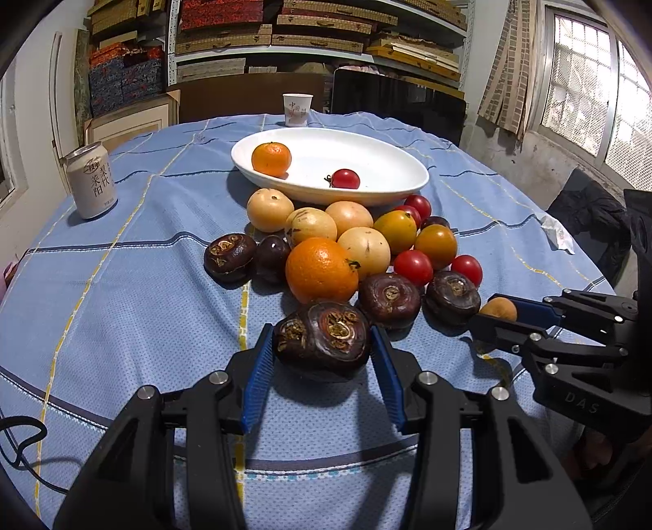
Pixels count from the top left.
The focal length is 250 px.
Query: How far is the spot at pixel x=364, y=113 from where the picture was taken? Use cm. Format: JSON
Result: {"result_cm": 70.5}
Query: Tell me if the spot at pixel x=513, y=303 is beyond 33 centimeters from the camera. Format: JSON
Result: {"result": false}
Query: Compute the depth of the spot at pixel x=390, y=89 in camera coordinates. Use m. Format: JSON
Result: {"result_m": 1.165}
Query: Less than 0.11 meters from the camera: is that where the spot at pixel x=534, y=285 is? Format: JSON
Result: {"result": false}
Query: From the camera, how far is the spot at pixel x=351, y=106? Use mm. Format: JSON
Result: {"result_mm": 1205}
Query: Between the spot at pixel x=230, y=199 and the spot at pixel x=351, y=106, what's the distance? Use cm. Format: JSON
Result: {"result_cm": 129.4}
